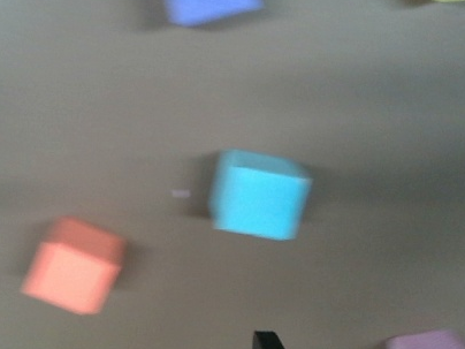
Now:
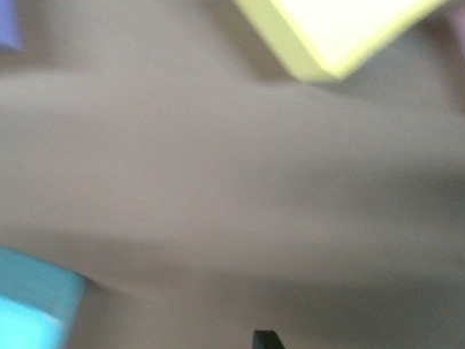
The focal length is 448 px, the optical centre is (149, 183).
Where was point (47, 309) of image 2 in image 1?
[298, 175]
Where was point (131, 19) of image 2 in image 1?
out of view
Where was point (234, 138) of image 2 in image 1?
[392, 50]
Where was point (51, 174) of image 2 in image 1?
[266, 93]
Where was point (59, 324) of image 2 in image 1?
[302, 185]
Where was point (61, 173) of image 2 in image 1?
[274, 91]
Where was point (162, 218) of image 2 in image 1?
[344, 112]
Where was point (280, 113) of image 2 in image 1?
[424, 27]
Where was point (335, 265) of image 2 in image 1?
[463, 127]
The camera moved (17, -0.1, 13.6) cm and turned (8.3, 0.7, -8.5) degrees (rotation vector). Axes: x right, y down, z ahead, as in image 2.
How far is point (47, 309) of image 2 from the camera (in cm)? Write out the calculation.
In image 1: (298, 175)
Lens distortion: small
With the camera's turn undone = (298, 175) rotated by (-8.3, -0.7, 8.5) degrees = (288, 262)
Disparity in x = 288 - 47 = 241 px
Pixels from centre = 288 - 149 = 139 px
Depth = (focal length × move right - pixels from centre × move ahead) / disparity = (448 × 17 - 139 × 13.6) / 241 = (7616 - 1890.4) / 241 = 5725.6 / 241 = 23.8 cm
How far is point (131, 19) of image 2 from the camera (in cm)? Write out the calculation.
In image 1: out of view, so can't triangulate
Depth by eye ≈ 26.0 cm
